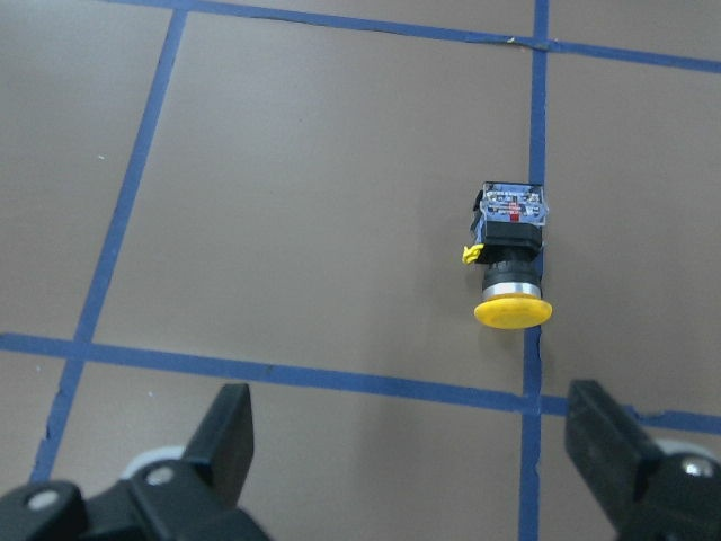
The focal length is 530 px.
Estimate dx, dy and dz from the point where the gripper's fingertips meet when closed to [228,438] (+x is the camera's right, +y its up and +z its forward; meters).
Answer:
(-0.044, -0.001, -0.037)

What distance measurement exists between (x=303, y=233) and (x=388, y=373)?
0.303 feet

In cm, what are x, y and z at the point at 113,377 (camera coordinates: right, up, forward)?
(-13.3, -5.6, 27.3)

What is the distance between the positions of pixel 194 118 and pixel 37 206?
0.337ft

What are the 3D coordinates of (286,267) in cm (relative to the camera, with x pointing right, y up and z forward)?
(-4.6, 0.1, 29.5)

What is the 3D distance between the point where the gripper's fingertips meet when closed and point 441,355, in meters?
0.127

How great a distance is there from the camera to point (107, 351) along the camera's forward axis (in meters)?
0.277

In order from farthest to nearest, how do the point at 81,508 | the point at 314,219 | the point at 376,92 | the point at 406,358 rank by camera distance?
the point at 376,92, the point at 314,219, the point at 406,358, the point at 81,508

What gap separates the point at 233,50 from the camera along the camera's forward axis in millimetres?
342

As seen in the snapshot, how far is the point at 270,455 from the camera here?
26.3 centimetres

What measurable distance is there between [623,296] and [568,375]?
0.189ft

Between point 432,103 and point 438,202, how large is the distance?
0.069m

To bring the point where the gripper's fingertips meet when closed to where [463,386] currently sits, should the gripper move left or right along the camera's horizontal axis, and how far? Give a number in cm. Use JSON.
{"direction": "right", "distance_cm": 3.8}

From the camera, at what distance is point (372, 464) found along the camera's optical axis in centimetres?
26.3

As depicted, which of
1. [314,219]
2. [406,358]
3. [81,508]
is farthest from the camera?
[314,219]

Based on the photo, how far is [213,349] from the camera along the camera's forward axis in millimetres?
279

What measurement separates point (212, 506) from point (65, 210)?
0.891 ft

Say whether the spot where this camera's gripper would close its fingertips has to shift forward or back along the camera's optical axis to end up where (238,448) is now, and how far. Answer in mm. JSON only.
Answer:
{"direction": "back", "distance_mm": 29}

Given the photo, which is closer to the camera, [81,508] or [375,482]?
[81,508]

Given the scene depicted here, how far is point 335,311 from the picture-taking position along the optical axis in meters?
0.288

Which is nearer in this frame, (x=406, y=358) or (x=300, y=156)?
(x=406, y=358)

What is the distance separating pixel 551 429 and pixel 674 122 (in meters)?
0.214

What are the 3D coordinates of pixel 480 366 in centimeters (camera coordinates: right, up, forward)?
(5.9, -5.2, 28.1)

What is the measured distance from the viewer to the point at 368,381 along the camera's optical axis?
276 millimetres

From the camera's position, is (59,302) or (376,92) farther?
(376,92)

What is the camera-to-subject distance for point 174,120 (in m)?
0.324

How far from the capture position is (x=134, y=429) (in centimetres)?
26.5
